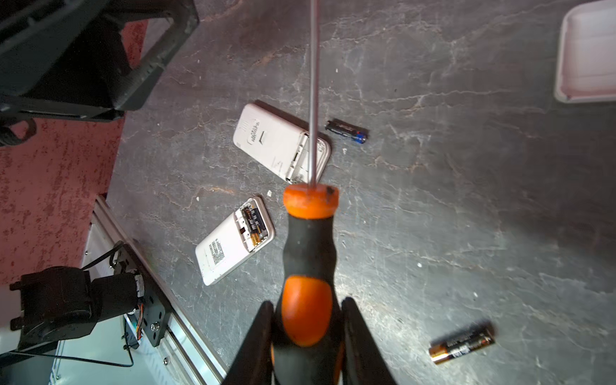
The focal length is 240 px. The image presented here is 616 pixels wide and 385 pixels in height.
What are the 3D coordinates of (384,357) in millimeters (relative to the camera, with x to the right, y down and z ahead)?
(63, 128, 209)

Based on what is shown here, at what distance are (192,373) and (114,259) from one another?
287 mm

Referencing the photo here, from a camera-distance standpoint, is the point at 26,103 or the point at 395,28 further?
the point at 395,28

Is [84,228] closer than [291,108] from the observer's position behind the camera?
No

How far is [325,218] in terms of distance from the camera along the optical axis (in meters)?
0.075

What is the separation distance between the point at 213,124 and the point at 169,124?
0.126 meters

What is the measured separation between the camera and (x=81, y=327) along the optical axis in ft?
1.066

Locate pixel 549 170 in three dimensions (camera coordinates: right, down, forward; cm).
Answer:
(15.5, -1.3, 15.8)

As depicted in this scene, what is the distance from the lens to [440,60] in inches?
7.56

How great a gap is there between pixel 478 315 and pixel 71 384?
87.3 centimetres

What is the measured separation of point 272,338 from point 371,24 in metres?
0.255

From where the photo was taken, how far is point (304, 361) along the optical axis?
68 millimetres

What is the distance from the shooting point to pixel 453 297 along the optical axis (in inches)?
7.25

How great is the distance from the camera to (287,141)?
25.1 centimetres

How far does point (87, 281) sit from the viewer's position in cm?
35.9

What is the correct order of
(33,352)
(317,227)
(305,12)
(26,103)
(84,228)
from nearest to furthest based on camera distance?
(317,227) < (26,103) < (305,12) < (33,352) < (84,228)

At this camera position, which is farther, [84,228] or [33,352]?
[84,228]

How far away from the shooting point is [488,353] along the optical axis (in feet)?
0.566

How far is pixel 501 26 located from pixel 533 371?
21.9 cm

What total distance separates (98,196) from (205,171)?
434mm

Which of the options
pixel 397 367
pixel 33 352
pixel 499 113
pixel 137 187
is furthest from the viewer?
pixel 137 187

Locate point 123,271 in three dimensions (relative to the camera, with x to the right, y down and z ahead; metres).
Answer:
(-0.348, 0.138, 0.450)

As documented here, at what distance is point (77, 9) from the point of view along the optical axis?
91 mm
